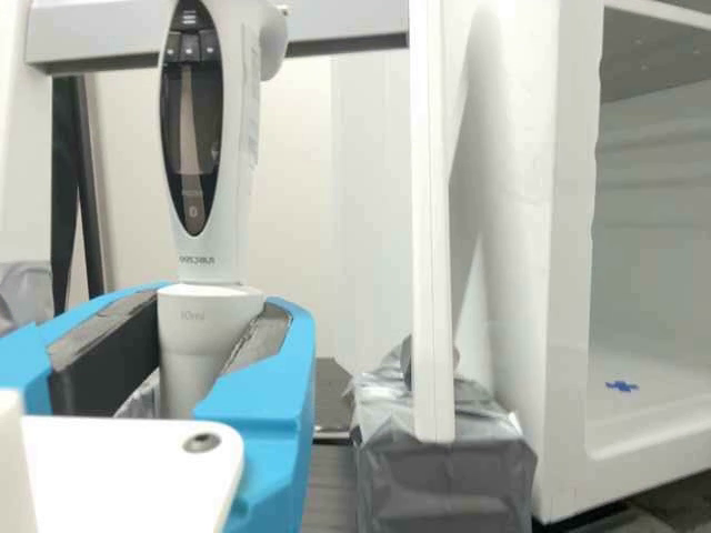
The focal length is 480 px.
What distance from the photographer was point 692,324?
1.604ft

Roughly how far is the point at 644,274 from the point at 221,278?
0.54 metres

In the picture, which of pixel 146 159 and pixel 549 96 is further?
pixel 146 159

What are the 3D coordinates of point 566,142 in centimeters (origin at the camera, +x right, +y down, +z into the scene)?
(11.2, -6.8, 26.6)

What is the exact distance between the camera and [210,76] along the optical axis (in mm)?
114

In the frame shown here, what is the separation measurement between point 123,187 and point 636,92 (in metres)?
1.05

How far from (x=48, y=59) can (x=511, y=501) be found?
0.39 metres

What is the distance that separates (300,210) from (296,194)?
0.04 m

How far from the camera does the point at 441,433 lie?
249 millimetres

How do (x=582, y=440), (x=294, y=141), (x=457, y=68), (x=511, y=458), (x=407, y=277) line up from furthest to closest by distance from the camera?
(x=294, y=141), (x=407, y=277), (x=457, y=68), (x=582, y=440), (x=511, y=458)

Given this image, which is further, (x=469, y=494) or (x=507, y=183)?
(x=507, y=183)

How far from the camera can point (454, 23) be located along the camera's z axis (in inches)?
13.25

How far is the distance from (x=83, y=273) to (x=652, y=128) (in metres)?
1.16

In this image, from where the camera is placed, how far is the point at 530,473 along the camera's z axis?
0.855 ft

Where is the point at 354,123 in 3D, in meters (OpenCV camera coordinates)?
(-0.005, -0.151, 0.511)

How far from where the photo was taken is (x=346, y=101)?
53.4cm

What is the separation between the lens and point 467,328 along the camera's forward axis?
344 millimetres

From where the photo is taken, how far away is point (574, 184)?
27.2 cm

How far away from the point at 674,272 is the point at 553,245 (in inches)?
12.64

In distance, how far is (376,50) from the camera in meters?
0.30

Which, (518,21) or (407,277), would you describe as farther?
(407,277)

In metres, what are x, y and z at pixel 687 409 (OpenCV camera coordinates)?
(0.247, 0.108, 0.369)

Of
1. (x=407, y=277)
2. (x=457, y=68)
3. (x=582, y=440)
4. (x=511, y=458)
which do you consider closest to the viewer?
(x=511, y=458)
